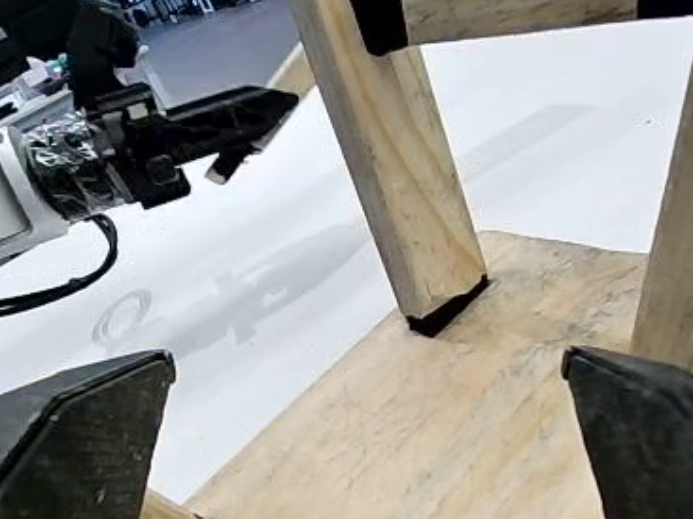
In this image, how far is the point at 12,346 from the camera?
19.00 inches

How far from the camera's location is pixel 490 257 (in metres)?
0.245

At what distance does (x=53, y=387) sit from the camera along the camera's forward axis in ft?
0.251

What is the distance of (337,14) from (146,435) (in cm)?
14.6

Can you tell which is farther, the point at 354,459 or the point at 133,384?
the point at 354,459

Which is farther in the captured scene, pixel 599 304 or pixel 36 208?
pixel 36 208

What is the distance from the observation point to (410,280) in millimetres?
217

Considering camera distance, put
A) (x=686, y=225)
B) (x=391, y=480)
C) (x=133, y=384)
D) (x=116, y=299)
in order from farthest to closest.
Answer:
(x=116, y=299)
(x=391, y=480)
(x=686, y=225)
(x=133, y=384)

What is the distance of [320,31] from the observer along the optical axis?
0.627 ft

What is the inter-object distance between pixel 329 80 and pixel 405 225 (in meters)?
0.055

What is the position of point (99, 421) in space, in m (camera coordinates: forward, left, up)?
(0.077, 0.033, -0.022)

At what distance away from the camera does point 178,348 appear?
0.356 m

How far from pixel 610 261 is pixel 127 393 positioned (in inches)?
7.09

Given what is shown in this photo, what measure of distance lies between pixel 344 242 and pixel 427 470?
219mm

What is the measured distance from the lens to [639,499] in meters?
0.071

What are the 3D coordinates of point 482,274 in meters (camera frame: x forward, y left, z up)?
(0.229, -0.055, -0.006)

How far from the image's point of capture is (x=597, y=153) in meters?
0.324

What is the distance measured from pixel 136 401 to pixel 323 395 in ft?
0.444

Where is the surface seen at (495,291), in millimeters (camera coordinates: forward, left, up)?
(225, -59, -13)

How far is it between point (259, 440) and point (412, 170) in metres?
0.116

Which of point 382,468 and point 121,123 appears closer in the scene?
point 382,468

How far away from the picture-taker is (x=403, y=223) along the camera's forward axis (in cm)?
21.0

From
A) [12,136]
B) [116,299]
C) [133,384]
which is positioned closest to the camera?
[133,384]
